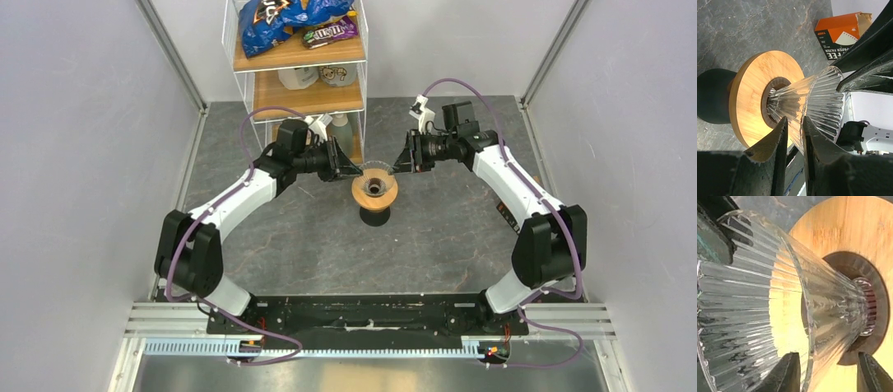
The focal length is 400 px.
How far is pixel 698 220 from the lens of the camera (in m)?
0.181

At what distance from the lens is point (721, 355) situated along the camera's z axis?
0.213m

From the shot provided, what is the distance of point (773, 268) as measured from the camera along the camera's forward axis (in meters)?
0.200

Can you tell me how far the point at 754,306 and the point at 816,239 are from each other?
2.00 inches

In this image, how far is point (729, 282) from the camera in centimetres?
21.2

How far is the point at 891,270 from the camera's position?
18.7cm

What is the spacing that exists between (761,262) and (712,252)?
25mm

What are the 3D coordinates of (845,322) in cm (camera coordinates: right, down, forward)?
(2.3, 1.3, 17.9)

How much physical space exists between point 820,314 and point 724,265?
54 mm

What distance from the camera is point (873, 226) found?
0.640 ft

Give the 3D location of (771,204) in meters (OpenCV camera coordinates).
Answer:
(-0.027, -0.104, 0.477)

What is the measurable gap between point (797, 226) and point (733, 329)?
0.229 ft

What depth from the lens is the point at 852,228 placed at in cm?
20.5

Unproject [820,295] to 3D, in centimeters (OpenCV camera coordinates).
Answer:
(1.1, 0.1, 16.7)

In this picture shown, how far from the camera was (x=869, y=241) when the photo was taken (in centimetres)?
19.7

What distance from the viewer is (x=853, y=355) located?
203mm
